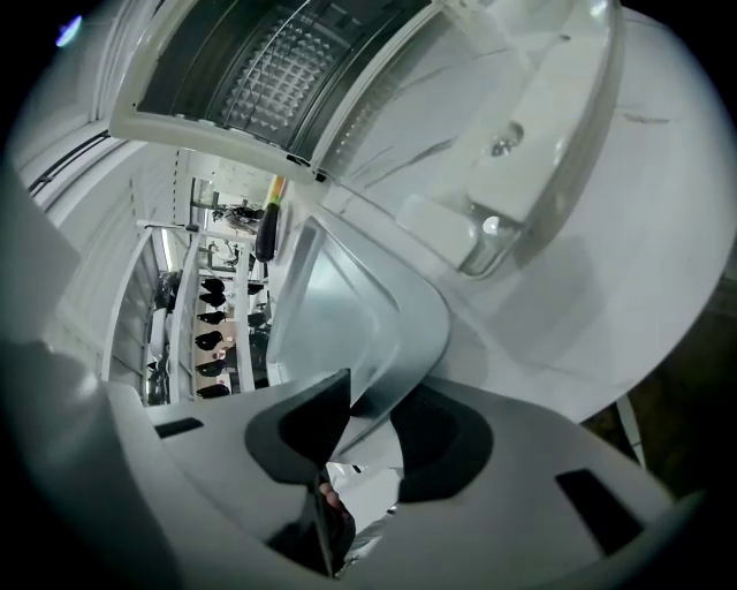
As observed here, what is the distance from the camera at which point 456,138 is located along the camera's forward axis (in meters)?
0.09

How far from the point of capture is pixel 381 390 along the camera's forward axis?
0.09 metres

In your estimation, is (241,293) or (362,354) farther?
(241,293)

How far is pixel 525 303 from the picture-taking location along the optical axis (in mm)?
63

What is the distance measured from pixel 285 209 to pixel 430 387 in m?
0.41

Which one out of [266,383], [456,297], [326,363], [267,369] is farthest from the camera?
[266,383]

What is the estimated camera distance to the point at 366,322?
0.430 feet

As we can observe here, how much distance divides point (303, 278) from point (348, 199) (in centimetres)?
11.6

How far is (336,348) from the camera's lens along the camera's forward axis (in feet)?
0.49

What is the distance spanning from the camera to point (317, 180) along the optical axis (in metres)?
0.22

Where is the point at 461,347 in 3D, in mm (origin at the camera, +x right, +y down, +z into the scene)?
(46, 30, 82)

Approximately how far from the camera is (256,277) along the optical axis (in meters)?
2.08

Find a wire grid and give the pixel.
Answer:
(275, 69)

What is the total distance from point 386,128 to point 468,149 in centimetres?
10.1

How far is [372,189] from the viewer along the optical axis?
0.462 ft

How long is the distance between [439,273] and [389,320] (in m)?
0.05

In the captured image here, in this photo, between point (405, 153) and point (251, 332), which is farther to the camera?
point (251, 332)

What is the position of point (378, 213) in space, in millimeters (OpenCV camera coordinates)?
(5, -61, 133)
